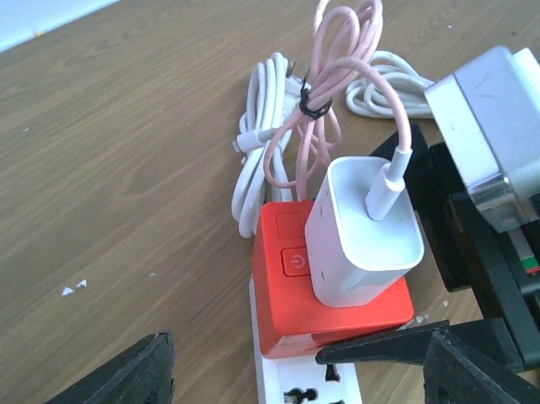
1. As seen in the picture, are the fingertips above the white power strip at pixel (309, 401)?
Yes.
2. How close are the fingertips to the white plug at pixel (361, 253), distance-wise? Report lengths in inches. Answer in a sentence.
The distance from the fingertips to the white plug at pixel (361, 253) is 1.5 inches.
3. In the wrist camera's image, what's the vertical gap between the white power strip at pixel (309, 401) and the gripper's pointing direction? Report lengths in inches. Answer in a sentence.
In tool coordinates, the vertical delta from the gripper's pointing axis to the white power strip at pixel (309, 401) is 3.3 inches down.
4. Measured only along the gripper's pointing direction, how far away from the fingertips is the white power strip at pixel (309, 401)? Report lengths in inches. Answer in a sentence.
In the pointing direction, the distance still to close between the jaws and the white power strip at pixel (309, 401) is 2.1 inches.
